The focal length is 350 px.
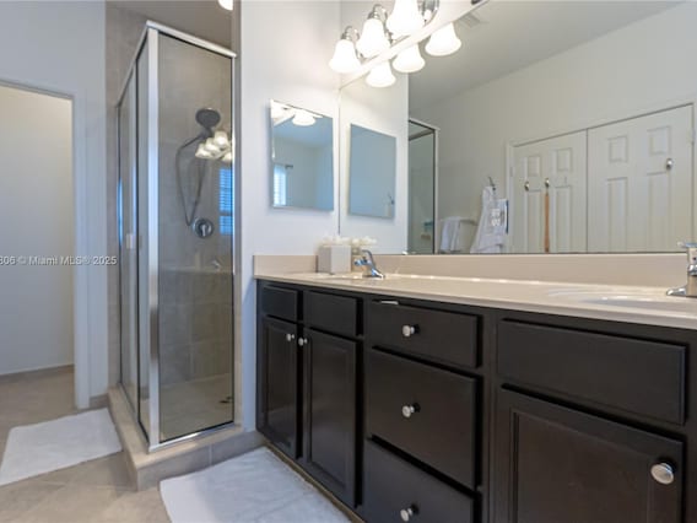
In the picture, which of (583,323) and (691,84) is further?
(691,84)

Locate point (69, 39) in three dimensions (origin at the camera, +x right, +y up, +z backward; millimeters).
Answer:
(-1784, 1416, -2270)

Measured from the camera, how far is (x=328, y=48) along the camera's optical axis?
82.2 inches

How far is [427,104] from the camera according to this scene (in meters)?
1.68

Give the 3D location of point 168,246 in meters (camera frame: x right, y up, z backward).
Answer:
(-0.92, 0.08, -1.81)

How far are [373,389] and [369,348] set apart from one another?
0.13m

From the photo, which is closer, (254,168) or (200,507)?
(200,507)

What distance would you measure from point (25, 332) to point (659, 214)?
4009 millimetres

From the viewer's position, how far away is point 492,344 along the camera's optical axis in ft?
2.62

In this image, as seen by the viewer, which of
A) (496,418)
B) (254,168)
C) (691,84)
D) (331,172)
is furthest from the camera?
(331,172)

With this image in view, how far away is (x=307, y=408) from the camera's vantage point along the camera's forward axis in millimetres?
1386

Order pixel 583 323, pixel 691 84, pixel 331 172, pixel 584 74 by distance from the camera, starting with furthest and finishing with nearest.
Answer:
pixel 331 172 → pixel 584 74 → pixel 691 84 → pixel 583 323

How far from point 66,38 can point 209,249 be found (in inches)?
68.0

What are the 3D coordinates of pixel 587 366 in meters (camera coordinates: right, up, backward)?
(0.44, -0.19, -0.64)

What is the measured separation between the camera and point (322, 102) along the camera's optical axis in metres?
2.07

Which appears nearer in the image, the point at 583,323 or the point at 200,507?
the point at 583,323

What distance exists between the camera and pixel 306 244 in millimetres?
1971

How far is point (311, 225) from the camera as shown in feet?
6.56

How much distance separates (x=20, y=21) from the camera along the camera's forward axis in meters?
2.13

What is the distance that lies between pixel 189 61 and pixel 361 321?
159 centimetres

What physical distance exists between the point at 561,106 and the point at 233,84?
1.48 meters

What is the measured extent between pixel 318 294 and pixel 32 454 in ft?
5.52

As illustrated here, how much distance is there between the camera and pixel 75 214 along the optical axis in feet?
7.46
